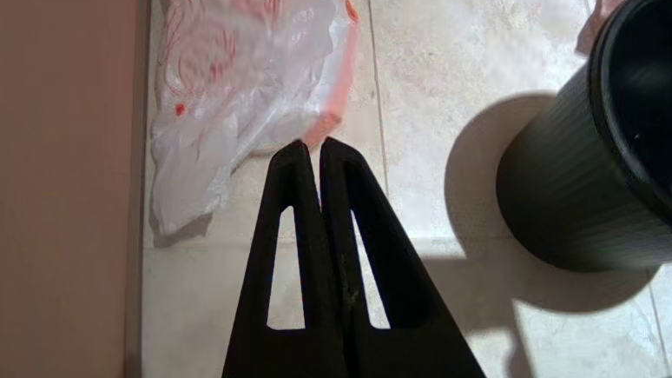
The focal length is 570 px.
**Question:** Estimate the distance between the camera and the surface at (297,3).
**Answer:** 73.6 centimetres

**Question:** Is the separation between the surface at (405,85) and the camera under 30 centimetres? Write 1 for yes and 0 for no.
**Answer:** 0

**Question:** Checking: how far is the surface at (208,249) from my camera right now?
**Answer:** 65.9 centimetres

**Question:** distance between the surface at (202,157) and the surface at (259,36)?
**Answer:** 16.2 centimetres

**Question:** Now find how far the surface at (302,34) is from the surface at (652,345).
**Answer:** 55.9 centimetres

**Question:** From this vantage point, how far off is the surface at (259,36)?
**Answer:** 64.4 centimetres

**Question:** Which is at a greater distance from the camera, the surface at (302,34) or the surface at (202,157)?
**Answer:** The surface at (302,34)

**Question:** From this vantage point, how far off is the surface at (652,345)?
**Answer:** 71.0 centimetres

